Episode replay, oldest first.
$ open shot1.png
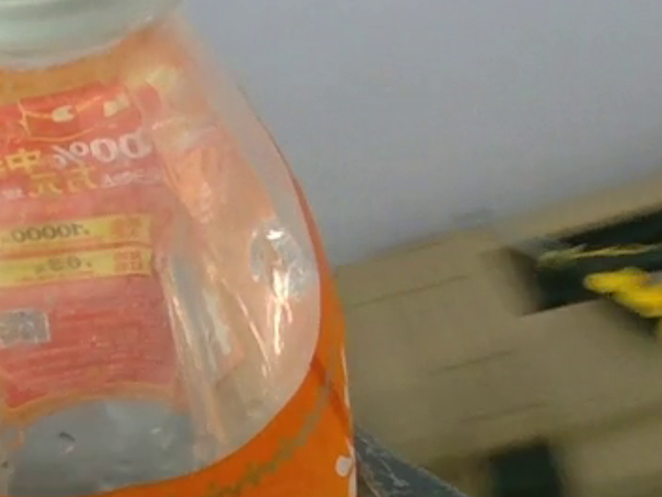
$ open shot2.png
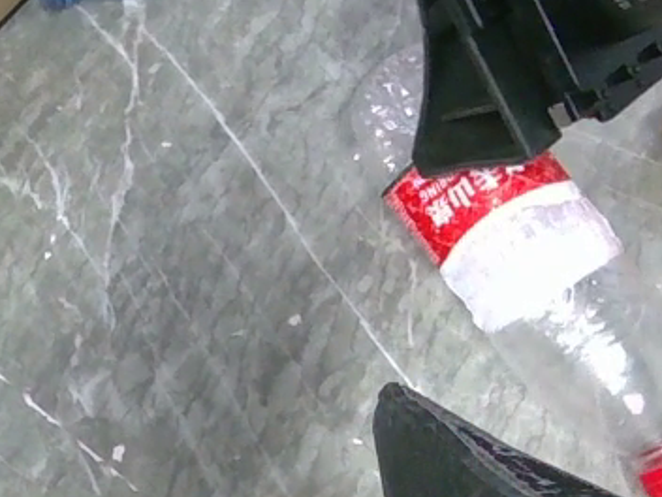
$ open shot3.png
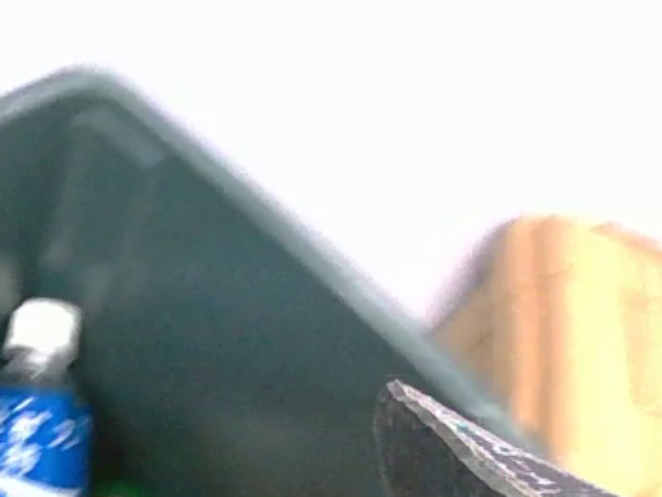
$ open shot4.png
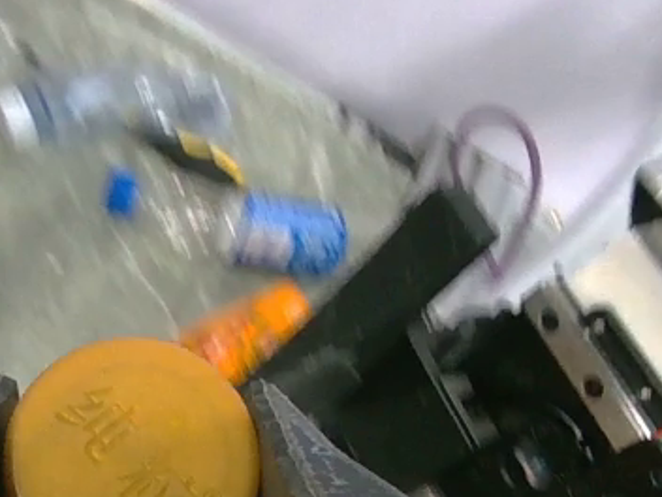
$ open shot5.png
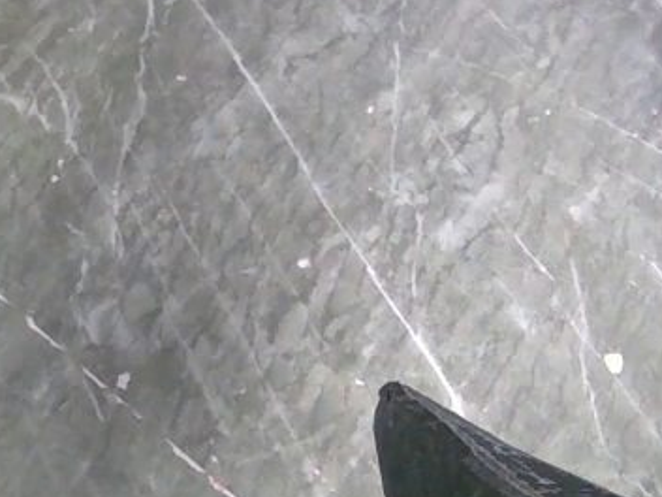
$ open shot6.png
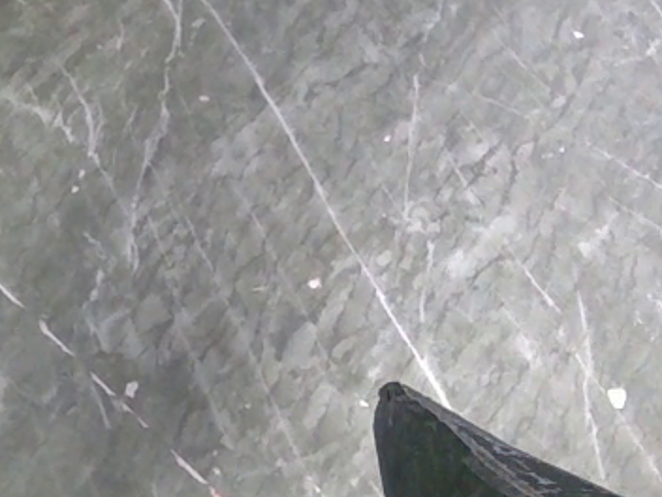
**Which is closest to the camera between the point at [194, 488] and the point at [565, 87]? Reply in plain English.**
Going with the point at [194, 488].

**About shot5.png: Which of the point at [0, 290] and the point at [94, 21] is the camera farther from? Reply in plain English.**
The point at [94, 21] sits farther back.

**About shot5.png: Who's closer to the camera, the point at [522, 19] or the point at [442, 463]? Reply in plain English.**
The closer one is the point at [442, 463].

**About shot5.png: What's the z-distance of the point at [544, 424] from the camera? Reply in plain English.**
Maybe 41.6 cm.

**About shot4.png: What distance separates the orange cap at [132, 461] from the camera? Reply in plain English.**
Roughly 11.7 cm.

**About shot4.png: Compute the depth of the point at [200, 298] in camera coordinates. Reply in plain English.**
Somewhere near 57.4 cm.

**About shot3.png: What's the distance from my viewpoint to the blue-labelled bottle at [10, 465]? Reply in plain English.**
Roughly 32.5 cm.

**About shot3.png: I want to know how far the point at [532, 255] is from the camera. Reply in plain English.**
Somewhere near 59.0 cm.

